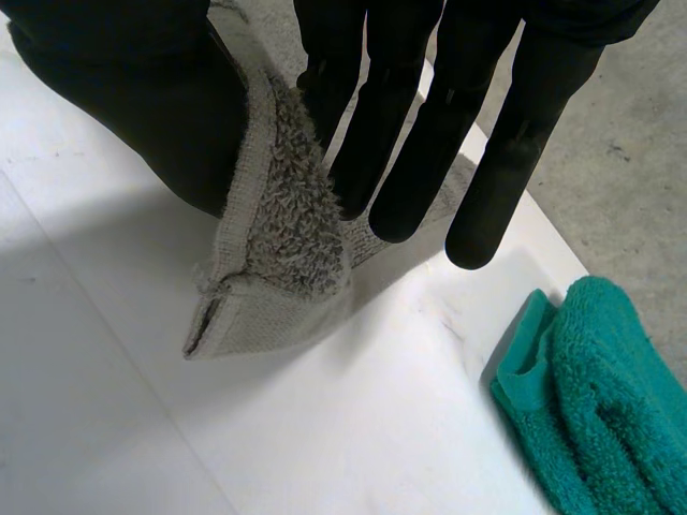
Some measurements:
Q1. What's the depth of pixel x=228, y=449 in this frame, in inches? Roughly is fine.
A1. About 5 in.

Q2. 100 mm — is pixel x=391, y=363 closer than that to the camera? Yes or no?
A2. No.

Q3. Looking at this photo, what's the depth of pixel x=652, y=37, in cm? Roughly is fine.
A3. About 43 cm.

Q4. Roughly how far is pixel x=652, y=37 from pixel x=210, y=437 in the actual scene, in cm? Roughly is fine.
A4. About 55 cm.

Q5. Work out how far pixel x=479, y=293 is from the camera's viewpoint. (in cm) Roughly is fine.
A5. About 28 cm.

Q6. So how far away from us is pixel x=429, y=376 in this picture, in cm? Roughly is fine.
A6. About 20 cm.

